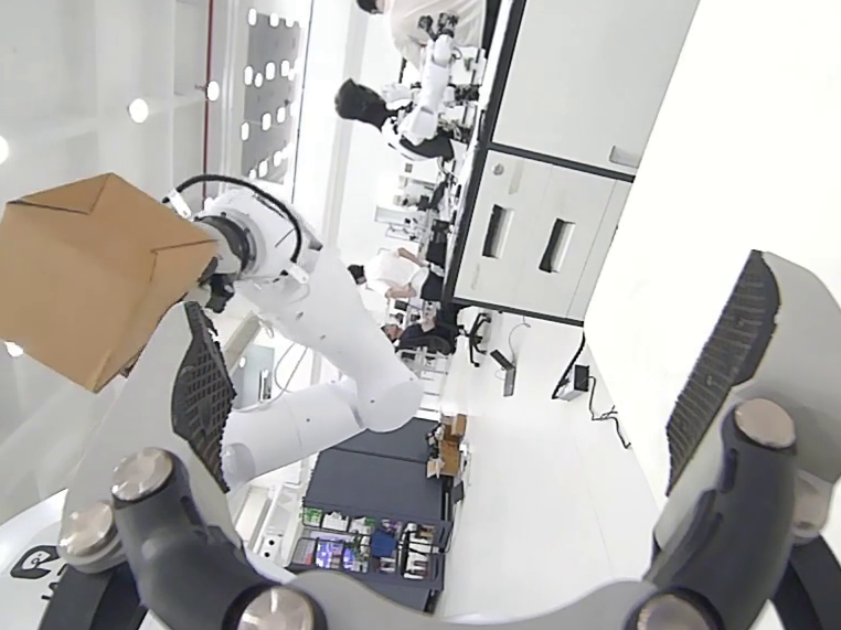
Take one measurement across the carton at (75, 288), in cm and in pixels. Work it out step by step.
True span ~ 11.0 cm
Edges: (33, 358), (136, 187)
Span in the image = sqrt((136 - 33)**2 + (358 - 187)**2) = 200 px
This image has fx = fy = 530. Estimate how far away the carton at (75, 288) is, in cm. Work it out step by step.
Depth = focal length * true span / span in the image = 530 * 11.0 / 200 = 29.1 cm
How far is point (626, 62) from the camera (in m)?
1.00
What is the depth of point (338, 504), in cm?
482.3
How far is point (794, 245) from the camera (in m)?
0.43
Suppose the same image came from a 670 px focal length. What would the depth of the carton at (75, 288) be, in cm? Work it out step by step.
Depth = focal length * true span / span in the image = 670 * 11.0 / 200 = 36.9 cm
